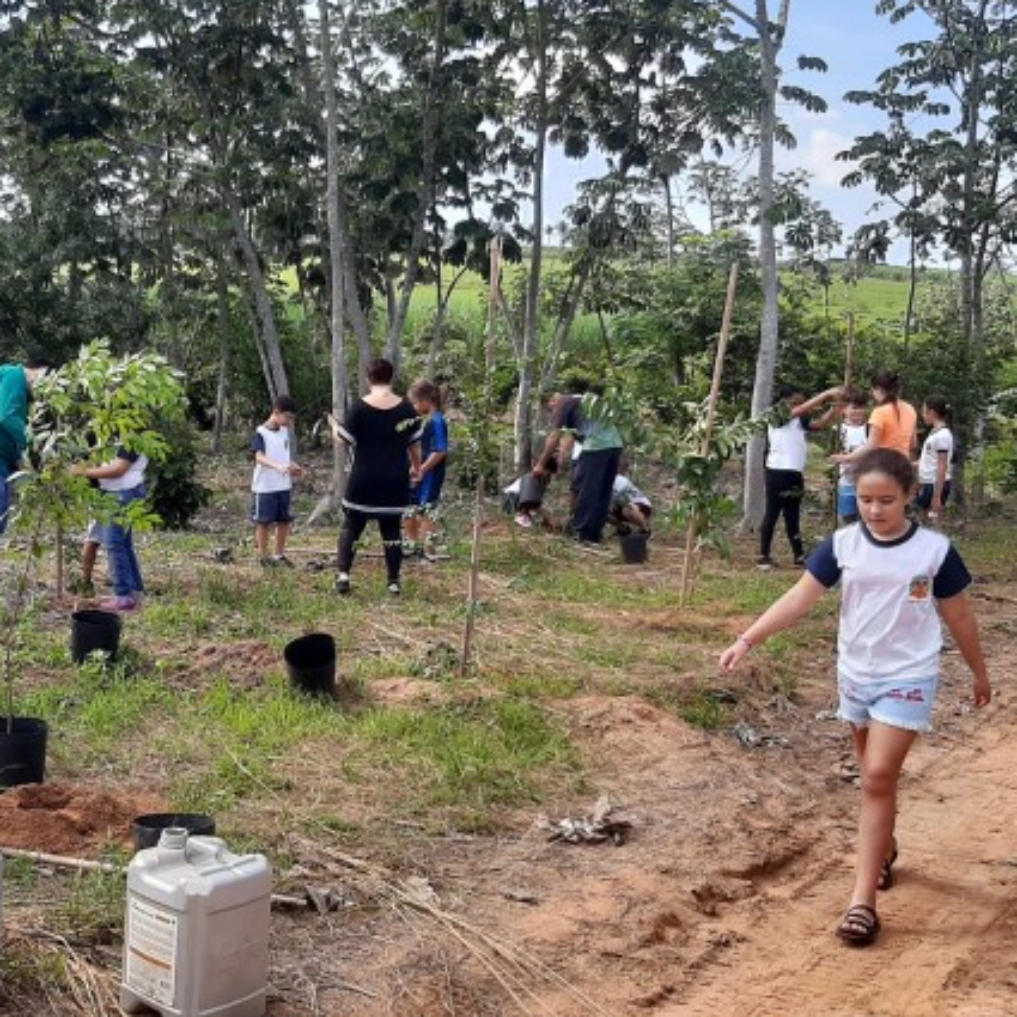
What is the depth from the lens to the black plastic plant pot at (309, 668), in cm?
713.3
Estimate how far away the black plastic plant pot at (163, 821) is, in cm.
471.1
